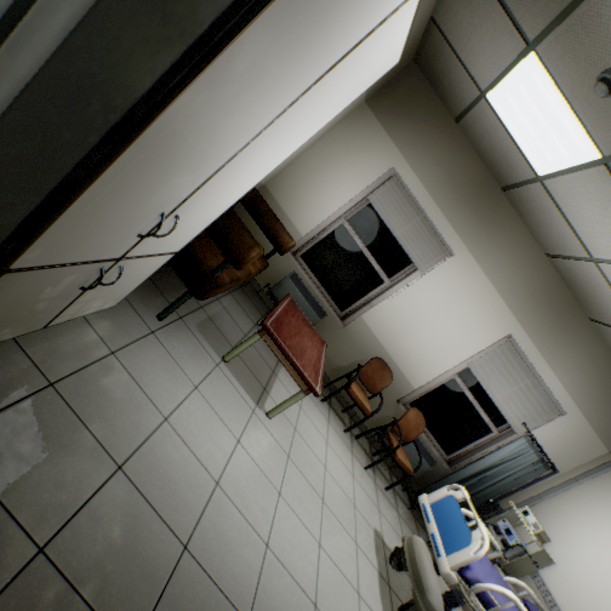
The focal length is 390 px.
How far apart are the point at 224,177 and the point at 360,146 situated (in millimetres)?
3974

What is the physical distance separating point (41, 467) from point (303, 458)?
8.08 ft

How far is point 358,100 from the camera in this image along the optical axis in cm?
482

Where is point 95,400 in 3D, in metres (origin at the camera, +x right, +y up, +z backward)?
(-1.06, -0.48, -1.84)

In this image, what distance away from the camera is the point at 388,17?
1.39m

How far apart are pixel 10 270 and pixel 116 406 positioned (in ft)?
3.64

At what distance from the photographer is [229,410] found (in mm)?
2915

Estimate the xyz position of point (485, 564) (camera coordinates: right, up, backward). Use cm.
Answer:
(155, -225, -341)

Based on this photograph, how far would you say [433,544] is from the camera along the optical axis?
3158mm

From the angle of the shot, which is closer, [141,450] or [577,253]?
[141,450]

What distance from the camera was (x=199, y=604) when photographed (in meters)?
1.65

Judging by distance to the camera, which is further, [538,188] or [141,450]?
[538,188]

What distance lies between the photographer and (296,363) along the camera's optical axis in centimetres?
326

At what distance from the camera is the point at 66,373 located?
1790 millimetres

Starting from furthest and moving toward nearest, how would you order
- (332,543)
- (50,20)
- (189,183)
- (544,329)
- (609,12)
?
(544,329) → (332,543) → (609,12) → (189,183) → (50,20)

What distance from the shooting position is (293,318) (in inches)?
165

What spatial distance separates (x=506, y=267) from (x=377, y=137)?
2.35m

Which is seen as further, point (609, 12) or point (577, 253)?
point (577, 253)

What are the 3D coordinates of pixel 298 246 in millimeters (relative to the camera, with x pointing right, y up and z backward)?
(-118, 805, -5439)

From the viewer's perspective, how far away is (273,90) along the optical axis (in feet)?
4.09

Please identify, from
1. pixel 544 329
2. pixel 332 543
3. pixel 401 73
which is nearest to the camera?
pixel 332 543

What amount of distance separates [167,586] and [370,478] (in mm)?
3678

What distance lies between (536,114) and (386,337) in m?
3.02
